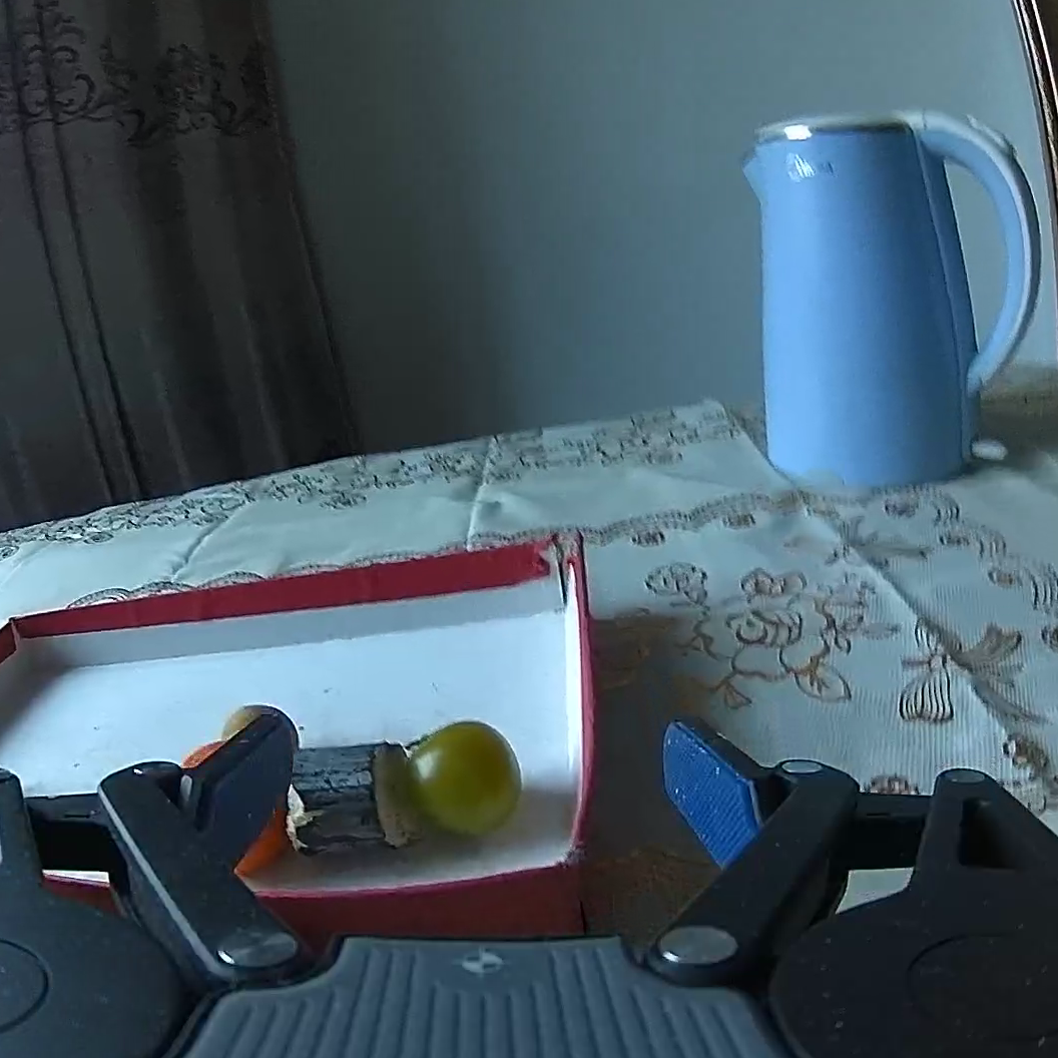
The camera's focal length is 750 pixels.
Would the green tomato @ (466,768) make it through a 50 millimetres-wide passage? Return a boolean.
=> True
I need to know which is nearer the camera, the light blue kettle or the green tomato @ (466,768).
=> The green tomato.
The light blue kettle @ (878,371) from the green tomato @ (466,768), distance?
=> About 348 millimetres.
